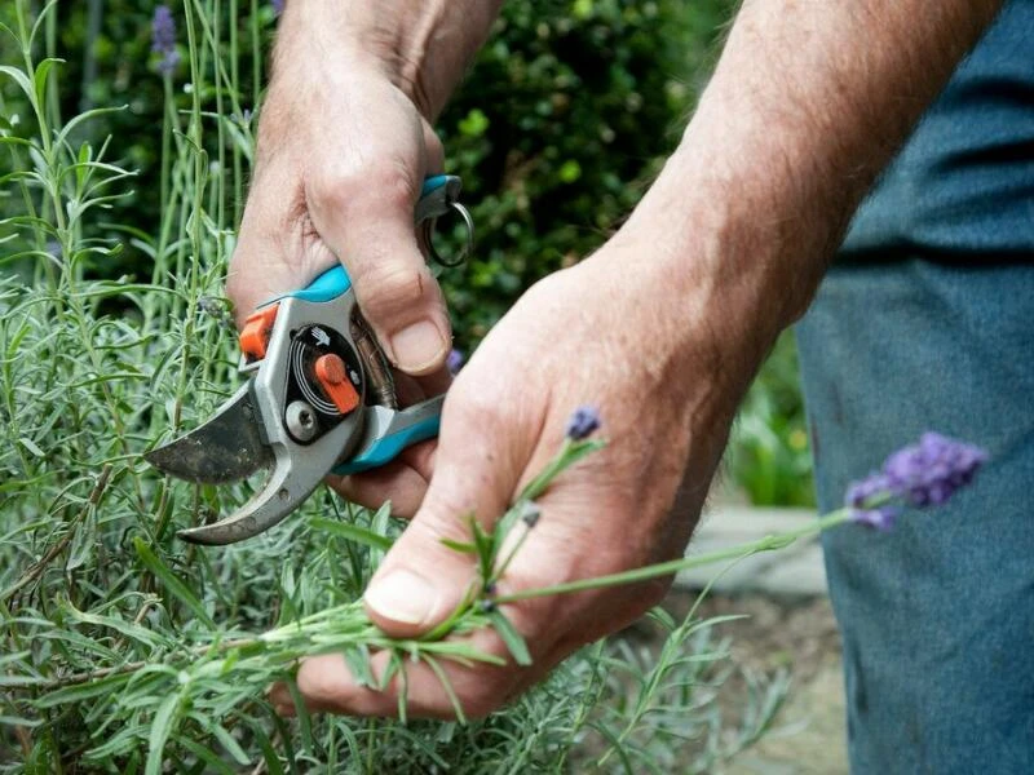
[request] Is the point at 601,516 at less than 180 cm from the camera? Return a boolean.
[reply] True
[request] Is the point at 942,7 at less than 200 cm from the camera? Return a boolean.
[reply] True
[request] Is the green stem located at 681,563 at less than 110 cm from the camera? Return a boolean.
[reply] True
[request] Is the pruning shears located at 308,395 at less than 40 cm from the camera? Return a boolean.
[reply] False
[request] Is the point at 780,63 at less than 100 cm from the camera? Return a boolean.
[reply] True
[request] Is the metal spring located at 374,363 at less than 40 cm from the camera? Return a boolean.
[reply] False
